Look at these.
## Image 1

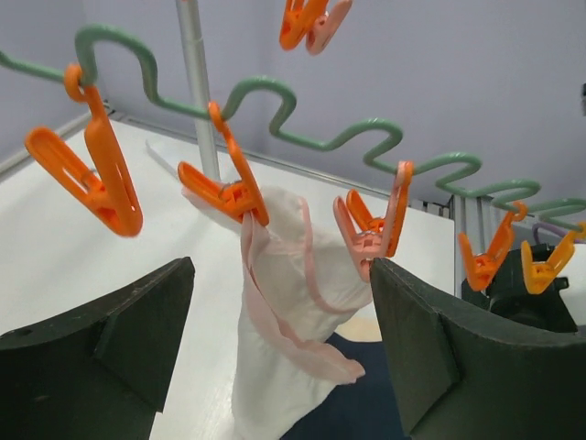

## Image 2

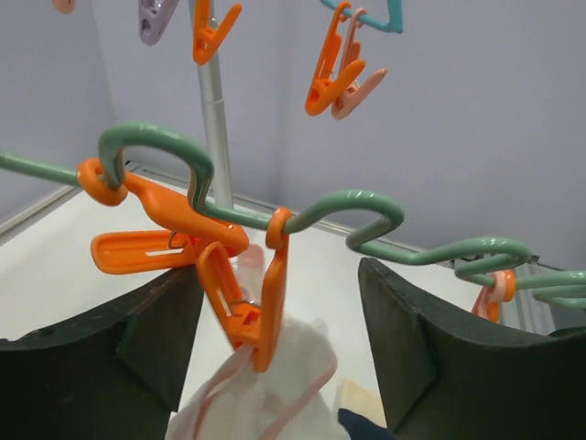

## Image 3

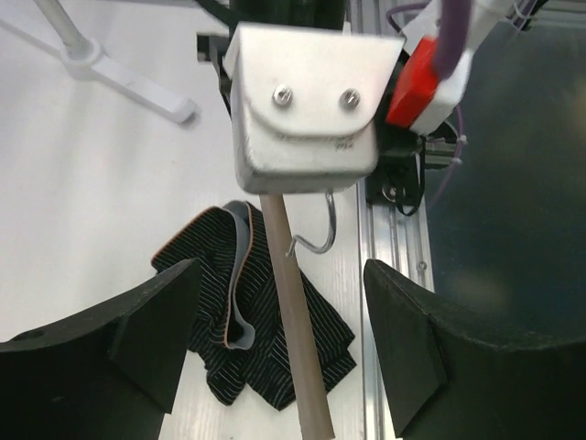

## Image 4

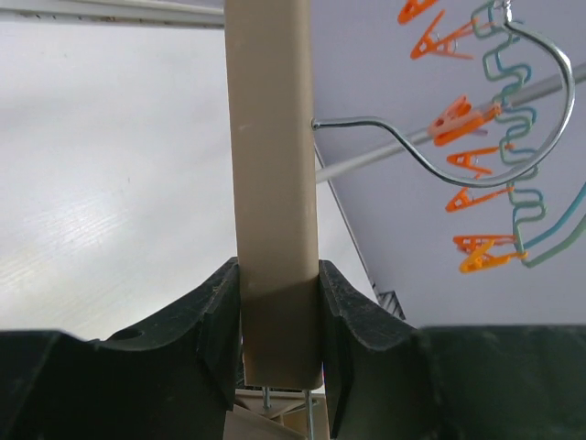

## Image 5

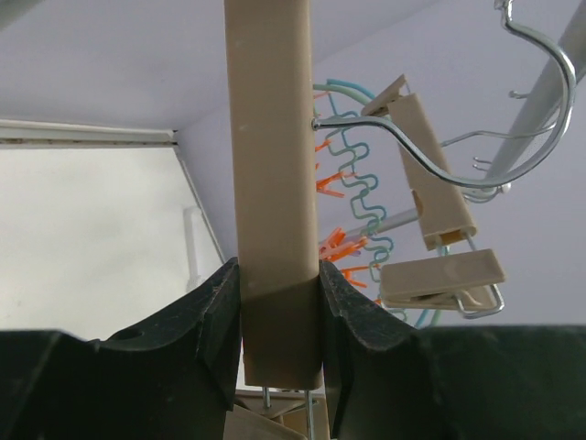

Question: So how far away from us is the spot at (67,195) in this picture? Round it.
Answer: 21 inches

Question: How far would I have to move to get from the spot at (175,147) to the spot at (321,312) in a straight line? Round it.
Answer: 32 inches

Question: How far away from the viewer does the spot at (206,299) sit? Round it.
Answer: 4 inches

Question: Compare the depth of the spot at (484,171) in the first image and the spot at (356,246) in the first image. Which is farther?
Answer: The spot at (484,171) in the first image

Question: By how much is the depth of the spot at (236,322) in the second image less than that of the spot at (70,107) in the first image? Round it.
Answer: 22 inches

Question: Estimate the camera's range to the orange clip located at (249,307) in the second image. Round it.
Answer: 5 inches

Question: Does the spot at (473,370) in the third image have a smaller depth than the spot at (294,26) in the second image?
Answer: Yes

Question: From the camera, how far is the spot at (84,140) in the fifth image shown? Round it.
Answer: 23 inches

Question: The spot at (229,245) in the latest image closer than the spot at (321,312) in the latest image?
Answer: No

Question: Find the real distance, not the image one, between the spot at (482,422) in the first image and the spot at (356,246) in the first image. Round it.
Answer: 5 inches

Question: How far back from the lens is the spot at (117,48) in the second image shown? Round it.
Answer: 24 inches

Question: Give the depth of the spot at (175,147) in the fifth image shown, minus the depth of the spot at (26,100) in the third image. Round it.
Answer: 15 inches

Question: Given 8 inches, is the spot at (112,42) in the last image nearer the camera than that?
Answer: No

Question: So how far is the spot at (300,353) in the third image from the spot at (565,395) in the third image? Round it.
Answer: 6 inches

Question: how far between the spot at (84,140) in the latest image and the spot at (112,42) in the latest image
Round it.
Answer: 9 inches

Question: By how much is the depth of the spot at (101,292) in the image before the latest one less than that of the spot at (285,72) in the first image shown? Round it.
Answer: 9 inches

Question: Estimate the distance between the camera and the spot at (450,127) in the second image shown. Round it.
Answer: 20 inches

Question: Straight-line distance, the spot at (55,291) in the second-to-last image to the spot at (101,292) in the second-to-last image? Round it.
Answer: 2 inches

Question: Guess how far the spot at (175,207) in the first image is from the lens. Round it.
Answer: 22 inches

